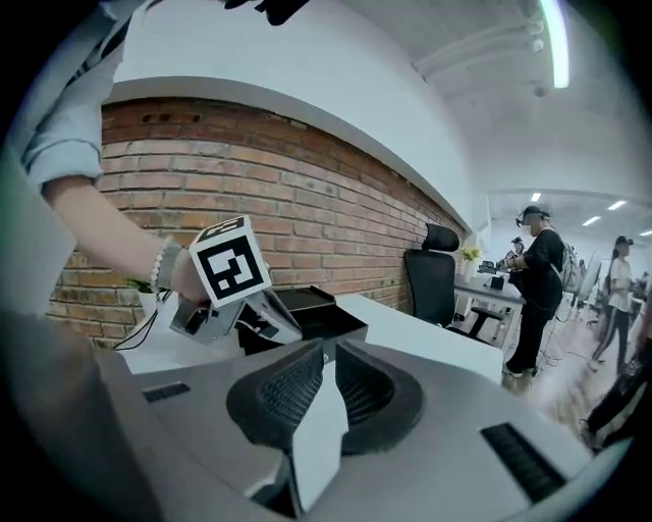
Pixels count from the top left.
Depth check: is the spot at x=469, y=218 in front of the spot at x=227, y=188 from the camera's point of view?
no
Let me know whether the box at x=311, y=314 is farther from the camera than 15 cm.
yes
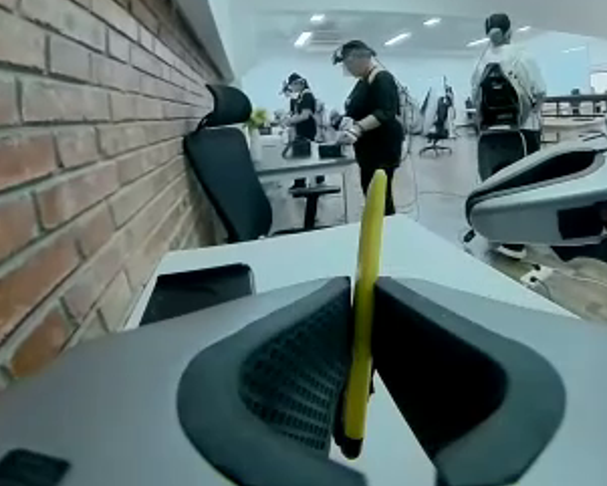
Depth check: is the strip at x=363, y=295 in front of the spot at x=240, y=9 from the camera's point of view?
yes
Let me know whether the spot at x=424, y=236 is farther from the camera than 40 cm.
yes
